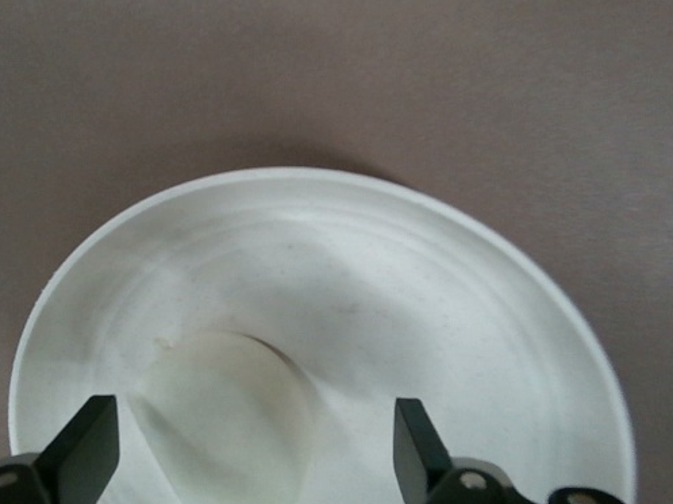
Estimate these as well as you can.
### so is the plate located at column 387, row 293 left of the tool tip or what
no

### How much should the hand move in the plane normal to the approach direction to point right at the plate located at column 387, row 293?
right: 4.2 centimeters; up: 4.3 centimeters

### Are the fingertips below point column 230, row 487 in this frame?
no

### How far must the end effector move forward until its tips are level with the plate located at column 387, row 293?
about 0.7 centimeters

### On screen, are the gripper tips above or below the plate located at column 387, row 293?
below

